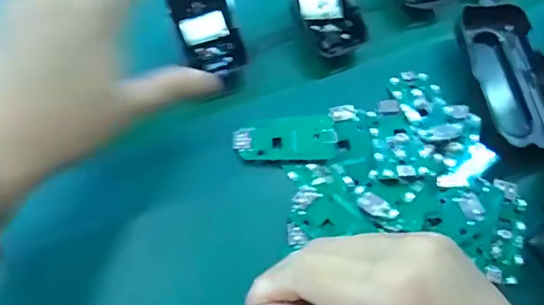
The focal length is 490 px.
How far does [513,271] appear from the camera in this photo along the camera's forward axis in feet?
0.971

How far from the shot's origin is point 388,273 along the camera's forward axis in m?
0.170

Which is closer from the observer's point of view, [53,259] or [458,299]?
[458,299]

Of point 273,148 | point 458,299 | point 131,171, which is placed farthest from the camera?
point 131,171

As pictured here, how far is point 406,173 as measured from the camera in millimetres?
297

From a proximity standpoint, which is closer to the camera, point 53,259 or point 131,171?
point 53,259

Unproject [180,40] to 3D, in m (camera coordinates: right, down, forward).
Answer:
(-0.063, -0.078, 0.341)

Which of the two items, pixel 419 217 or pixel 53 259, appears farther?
pixel 53 259

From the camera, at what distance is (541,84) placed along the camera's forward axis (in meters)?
0.330

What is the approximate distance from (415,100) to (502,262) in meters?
0.116

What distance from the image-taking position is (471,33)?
14.19 inches

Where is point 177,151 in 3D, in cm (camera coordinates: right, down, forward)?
(-7.0, -0.1, 37.2)

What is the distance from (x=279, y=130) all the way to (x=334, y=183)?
0.050m

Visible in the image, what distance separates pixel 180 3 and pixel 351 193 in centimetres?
17.3

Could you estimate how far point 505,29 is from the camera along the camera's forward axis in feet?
1.155

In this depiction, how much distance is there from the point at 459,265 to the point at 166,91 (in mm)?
179

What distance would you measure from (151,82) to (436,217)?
0.600 feet

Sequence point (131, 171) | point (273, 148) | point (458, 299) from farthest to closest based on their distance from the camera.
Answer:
point (131, 171) > point (273, 148) > point (458, 299)

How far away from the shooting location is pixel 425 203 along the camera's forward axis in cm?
29.3

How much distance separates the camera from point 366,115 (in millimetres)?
331

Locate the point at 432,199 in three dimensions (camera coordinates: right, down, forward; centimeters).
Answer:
(9.6, 2.8, 29.4)

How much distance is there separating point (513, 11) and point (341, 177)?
7.01 inches

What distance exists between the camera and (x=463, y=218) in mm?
288
